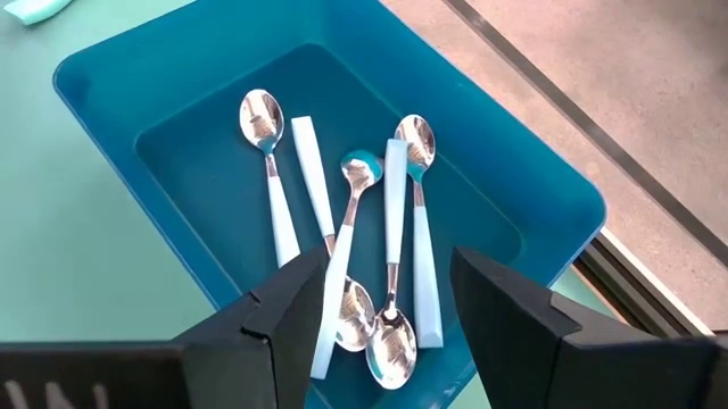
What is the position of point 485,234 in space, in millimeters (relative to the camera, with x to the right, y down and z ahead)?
(84, 22, 254)

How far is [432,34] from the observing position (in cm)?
159.6

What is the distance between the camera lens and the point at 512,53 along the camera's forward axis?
160.0 centimetres

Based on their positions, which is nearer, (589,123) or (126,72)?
(126,72)

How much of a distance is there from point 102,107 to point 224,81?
83 mm

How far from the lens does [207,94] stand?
0.896ft

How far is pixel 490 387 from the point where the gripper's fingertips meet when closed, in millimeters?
39

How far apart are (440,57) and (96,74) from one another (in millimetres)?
202

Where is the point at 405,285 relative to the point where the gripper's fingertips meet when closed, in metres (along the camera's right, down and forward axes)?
(0.016, 0.033, 0.122)

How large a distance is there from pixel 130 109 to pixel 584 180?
28.1cm

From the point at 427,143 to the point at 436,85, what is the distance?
0.131 ft

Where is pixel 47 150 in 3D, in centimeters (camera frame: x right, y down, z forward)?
(-21.2, -3.5, 24.6)

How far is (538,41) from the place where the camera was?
1651mm

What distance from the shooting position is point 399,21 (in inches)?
9.48

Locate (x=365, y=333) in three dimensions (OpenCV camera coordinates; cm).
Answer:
(0.2, 7.3, 20.6)

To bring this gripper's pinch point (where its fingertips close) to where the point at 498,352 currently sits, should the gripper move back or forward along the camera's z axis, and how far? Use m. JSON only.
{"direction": "back", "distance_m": 0.029}

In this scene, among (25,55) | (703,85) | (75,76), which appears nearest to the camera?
(75,76)

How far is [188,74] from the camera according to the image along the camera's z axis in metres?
0.250

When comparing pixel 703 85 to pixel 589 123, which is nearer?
pixel 589 123

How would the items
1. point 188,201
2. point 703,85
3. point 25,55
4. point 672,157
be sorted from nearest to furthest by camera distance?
point 188,201 → point 25,55 → point 672,157 → point 703,85

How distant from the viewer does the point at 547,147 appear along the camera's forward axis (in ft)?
0.696

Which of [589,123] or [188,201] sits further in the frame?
[589,123]

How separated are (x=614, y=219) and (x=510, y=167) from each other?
4.405 ft

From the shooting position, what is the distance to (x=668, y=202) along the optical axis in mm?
1369

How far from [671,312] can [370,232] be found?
19.5cm

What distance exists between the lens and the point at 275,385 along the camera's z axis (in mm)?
60

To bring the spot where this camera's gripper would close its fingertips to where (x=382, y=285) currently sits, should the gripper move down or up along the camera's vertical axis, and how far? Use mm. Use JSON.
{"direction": "down", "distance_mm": 33}
